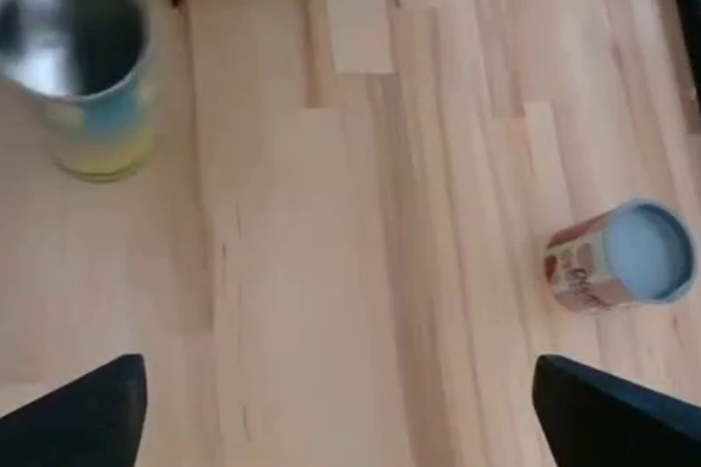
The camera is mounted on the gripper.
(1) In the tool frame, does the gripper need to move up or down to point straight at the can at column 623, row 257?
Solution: Down.
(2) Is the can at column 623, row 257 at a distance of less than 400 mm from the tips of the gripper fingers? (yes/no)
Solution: Yes.
